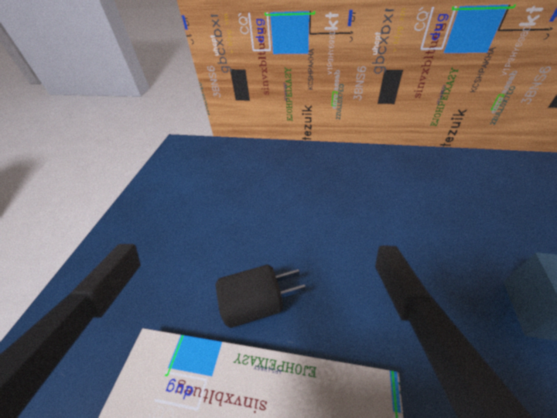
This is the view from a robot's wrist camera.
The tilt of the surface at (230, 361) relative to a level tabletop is 0 degrees.
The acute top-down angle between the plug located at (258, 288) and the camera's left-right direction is 16 degrees.
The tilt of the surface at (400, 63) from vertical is 0 degrees.
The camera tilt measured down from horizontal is 47 degrees.
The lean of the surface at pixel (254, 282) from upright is 90 degrees.
